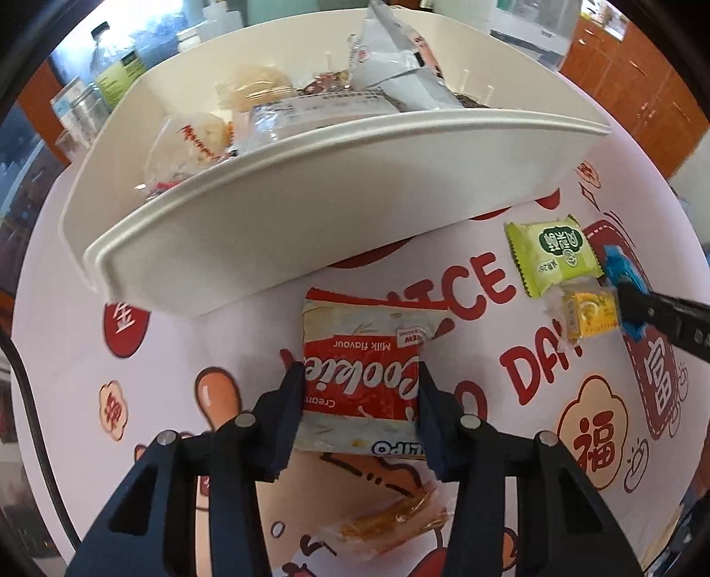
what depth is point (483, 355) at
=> About 128 mm.
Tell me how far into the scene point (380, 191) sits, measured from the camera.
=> About 97 mm.
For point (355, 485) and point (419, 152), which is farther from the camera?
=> Point (355, 485).
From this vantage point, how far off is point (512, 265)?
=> About 146 mm.
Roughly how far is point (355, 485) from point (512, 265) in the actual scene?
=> About 150 mm.
